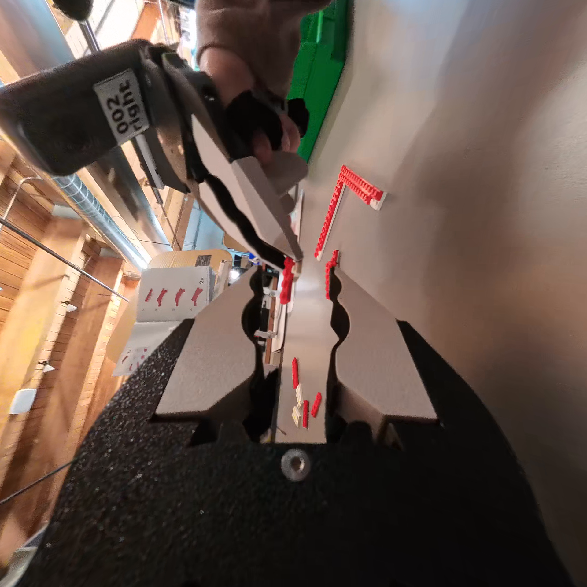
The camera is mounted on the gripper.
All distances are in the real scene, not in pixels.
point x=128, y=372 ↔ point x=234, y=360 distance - 53.3cm
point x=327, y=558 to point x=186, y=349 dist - 6.2cm
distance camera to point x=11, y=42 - 174.3cm
